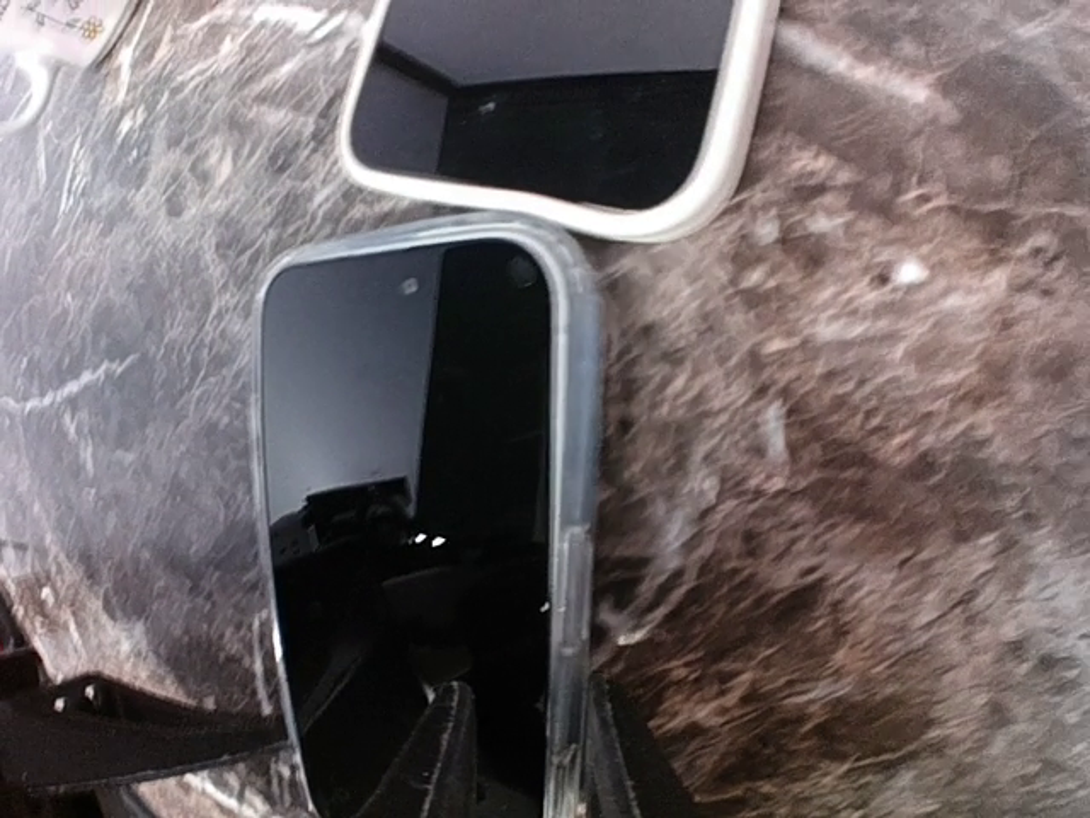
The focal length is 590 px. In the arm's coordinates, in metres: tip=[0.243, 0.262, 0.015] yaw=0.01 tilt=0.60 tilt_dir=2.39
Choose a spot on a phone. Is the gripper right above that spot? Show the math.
Phone: pixel (430, 358)
Where the gripper would land: (531, 707)
Gap right in the image ~ -0.015 m
Gap up in the image ~ 0.060 m
Image right, in the arm's axes = (cos(yaw), sin(yaw)) = (cos(0.01), sin(0.01)) = (1.000, 0.010)
Image up, in the arm's axes = (-sin(yaw), cos(yaw)) = (-0.010, 1.000)
Move = gap right * image right + gap up * image up = -0.015 * (1.000, 0.010) + 0.060 * (-0.010, 1.000) = (-0.016, 0.060) m
New position = tip + move = (0.243, 0.262) + (-0.016, 0.060) = (0.227, 0.322) m
Length of the move = sqrt((-0.016)**2 + 0.060**2) = 0.062 m
Lined up (within 0.02 m)? 0.062 >= 0.02, so no
